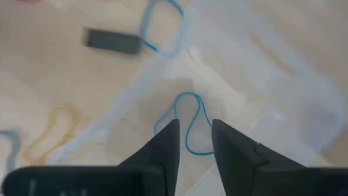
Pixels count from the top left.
**Question:** The small black block at (x=114, y=42) and point (x=237, y=139): which of them is farther from the lens?
**Answer:** the small black block at (x=114, y=42)

**Question:** At what distance from the camera does point (x=244, y=130) appear?
**Answer:** approx. 21.5 centimeters

**Question:** How far are the small black block at (x=114, y=42) and the bin at (x=266, y=110) from each other?
**Answer:** approx. 19.2 centimeters

**Question:** How far into the scene is point (x=177, y=56), counting from the camera?
**Answer:** approx. 21.1 centimeters

